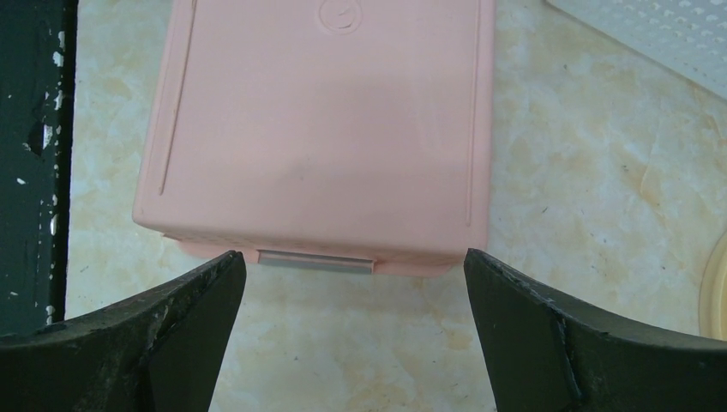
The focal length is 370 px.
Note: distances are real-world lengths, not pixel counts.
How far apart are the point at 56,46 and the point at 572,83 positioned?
1.359 ft

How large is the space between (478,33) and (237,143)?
0.154 meters

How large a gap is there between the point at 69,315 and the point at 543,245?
0.351 metres

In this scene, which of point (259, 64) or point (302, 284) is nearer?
point (259, 64)

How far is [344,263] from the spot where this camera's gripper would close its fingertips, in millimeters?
119

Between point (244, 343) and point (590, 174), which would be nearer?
point (244, 343)

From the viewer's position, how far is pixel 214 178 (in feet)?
0.631

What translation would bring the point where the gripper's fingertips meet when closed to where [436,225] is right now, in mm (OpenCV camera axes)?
(43, -11, 52)

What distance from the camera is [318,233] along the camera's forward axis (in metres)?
0.194

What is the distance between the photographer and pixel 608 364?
6.4 centimetres

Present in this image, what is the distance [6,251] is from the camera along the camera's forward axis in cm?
25.1

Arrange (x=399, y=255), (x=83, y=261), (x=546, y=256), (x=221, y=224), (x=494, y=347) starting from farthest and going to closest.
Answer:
1. (x=546, y=256)
2. (x=83, y=261)
3. (x=399, y=255)
4. (x=221, y=224)
5. (x=494, y=347)

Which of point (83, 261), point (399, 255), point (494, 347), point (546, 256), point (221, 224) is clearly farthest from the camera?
point (546, 256)

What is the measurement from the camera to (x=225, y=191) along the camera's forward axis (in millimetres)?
192

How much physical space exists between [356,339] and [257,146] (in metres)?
0.156

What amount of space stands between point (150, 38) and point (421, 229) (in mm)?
259

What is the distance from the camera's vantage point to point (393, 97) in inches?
8.20

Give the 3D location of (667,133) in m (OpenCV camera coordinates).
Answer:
(0.266, -0.066, 0.320)

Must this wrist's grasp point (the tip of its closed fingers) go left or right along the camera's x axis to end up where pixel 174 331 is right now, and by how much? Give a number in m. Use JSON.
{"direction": "left", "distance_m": 0.044}

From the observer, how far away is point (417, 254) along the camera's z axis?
20.5 centimetres

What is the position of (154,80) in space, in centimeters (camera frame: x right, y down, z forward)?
(-16.0, -9.8, 28.1)

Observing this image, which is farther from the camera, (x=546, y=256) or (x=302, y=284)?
(x=546, y=256)

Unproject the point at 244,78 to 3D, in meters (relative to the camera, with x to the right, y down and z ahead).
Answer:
(-0.065, -0.071, 0.201)

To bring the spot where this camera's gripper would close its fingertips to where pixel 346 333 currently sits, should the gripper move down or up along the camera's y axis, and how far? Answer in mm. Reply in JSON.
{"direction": "down", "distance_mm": 70}

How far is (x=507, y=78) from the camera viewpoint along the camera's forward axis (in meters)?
0.312

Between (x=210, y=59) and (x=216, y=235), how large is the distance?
3.77 inches

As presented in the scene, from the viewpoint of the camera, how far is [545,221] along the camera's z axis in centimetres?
29.7
